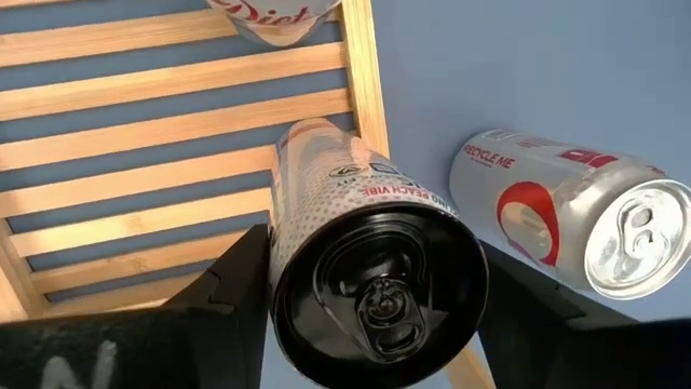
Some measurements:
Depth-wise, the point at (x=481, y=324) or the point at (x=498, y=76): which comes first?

point at (x=481, y=324)

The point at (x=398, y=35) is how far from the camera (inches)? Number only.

8.6

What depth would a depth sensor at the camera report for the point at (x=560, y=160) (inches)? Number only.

6.3

